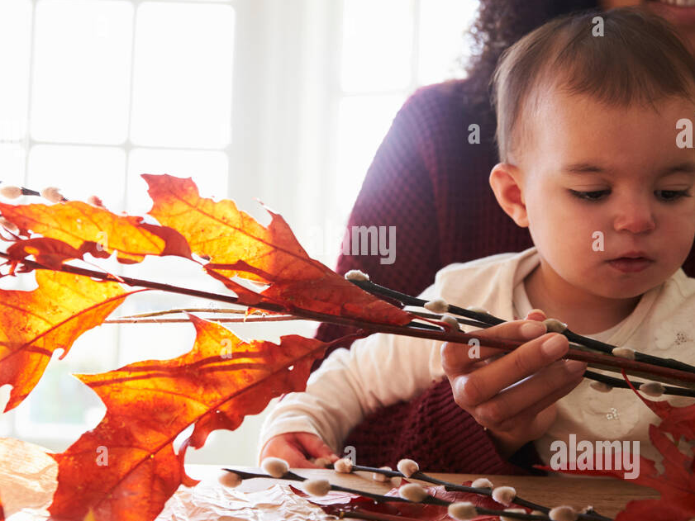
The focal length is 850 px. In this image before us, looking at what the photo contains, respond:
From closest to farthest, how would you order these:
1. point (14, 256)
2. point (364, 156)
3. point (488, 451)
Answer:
point (14, 256) → point (488, 451) → point (364, 156)

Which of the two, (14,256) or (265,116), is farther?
(265,116)

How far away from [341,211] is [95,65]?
0.59 meters

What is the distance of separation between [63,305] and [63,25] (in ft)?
5.21

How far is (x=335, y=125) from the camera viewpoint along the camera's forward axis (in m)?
1.75

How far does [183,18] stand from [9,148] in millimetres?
437

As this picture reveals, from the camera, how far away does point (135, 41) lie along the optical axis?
1750 mm

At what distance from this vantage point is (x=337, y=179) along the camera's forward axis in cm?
170

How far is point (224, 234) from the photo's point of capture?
1.04ft

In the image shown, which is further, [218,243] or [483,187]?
[483,187]

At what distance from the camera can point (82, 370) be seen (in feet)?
5.79

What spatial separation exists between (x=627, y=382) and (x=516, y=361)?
5cm

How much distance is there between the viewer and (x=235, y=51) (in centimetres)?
174

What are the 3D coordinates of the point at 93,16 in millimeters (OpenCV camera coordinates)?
(-518, -497, 1758)

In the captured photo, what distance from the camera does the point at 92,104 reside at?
1.75 metres

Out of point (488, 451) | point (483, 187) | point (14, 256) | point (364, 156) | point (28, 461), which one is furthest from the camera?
point (364, 156)

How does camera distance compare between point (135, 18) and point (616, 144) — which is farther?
point (135, 18)

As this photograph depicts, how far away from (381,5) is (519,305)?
45.2 inches

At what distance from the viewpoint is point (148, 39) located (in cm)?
175

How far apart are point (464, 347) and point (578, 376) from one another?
58mm

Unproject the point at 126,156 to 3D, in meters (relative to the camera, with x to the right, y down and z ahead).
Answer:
(-0.45, -0.21, 1.76)

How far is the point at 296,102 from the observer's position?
1.73 meters

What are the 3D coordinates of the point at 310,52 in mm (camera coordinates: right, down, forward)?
(-74, -416, 1720)
